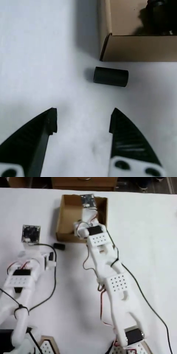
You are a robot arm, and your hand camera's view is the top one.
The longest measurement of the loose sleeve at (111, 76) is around 36 millimeters.
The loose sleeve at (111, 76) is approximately 18 millimeters in width.
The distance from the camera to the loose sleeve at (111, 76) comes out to 178 millimeters.
